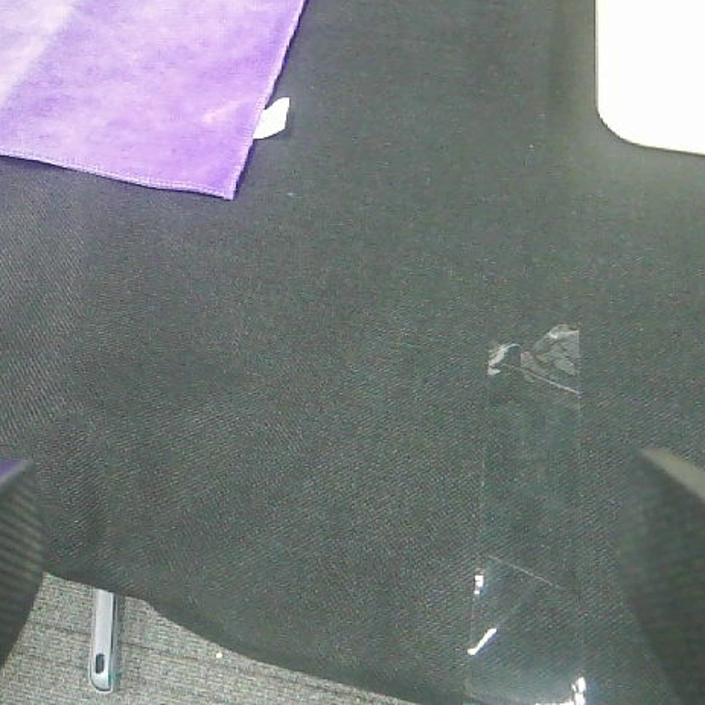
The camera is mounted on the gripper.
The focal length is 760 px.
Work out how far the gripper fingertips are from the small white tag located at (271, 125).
37.2 cm
